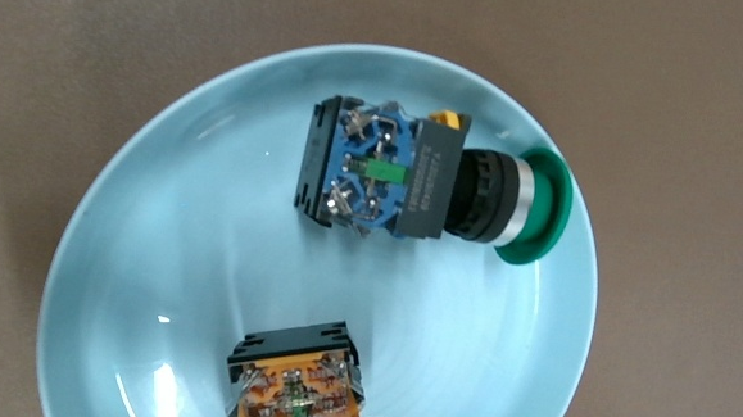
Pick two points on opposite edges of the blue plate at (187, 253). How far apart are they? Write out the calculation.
Physical size ~ 17.3 cm
Opposite edges: (48, 280), (596, 267)
Size in pixels = sqrt((596 - 48)**2 + (280 - 267)**2) = 548 px
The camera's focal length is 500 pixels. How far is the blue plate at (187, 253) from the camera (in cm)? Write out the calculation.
Distance = focal length * physical size / size in pixels = 500 * 17.3 / 548 = 15.8 cm
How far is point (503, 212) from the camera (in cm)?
14.5
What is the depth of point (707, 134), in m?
0.203
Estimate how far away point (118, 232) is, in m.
0.141
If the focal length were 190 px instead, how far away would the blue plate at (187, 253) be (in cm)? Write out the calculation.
Distance = focal length * physical size / size in pixels = 190 * 17.3 / 548 = 6.0 cm
